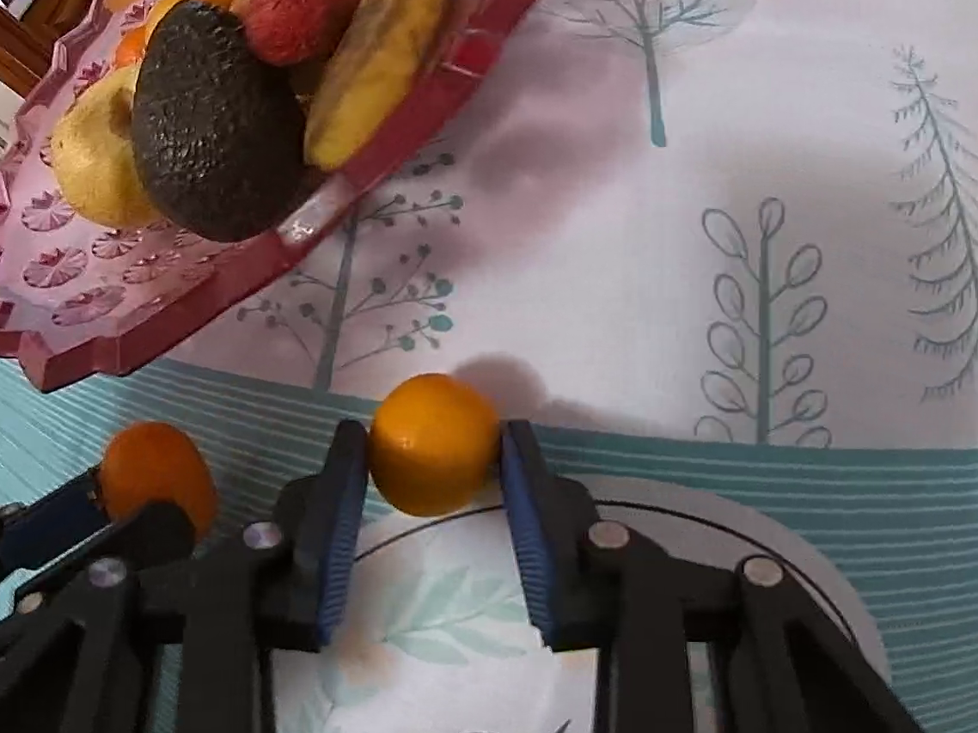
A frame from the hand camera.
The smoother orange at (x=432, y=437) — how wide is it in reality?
Around 1 inch.
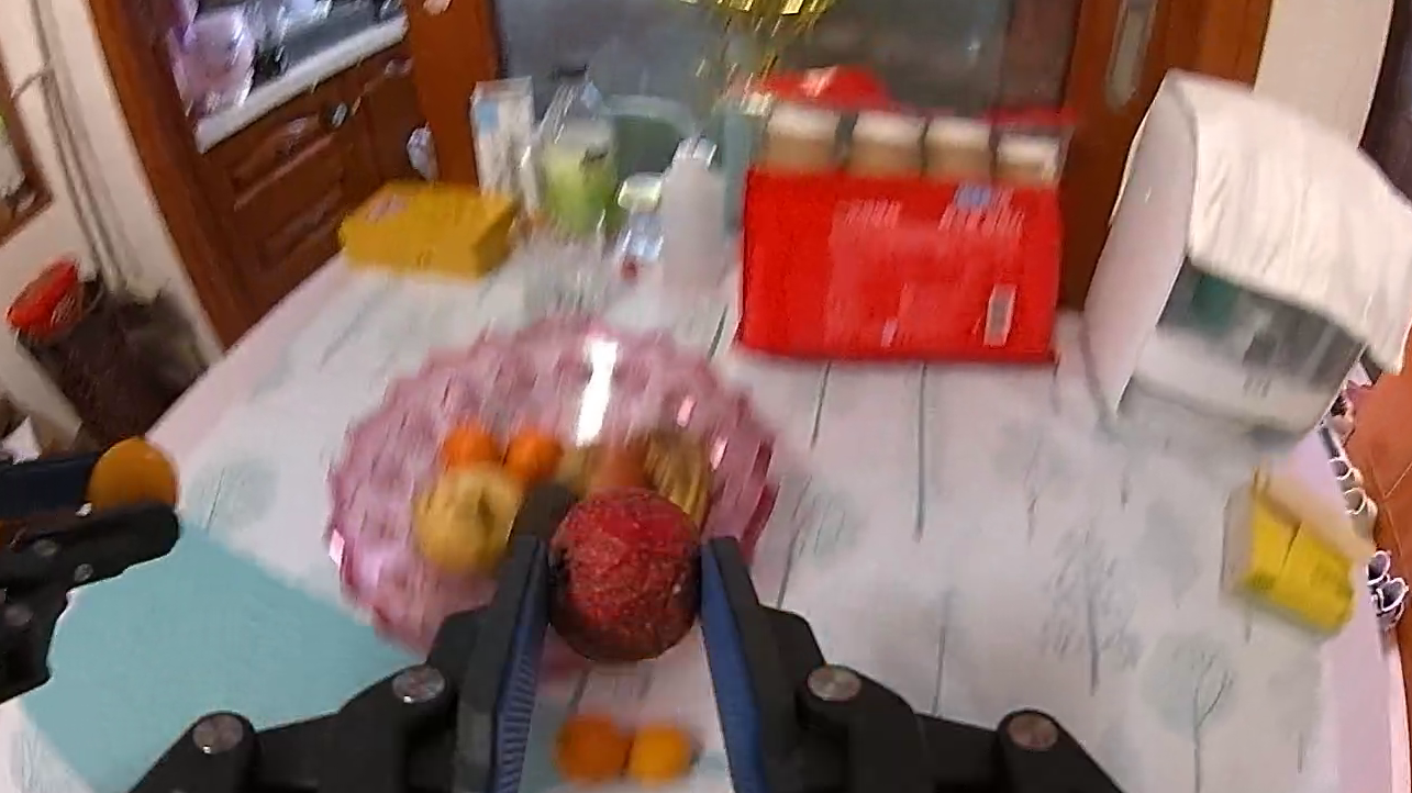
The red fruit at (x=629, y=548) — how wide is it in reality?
Around 1 inch.
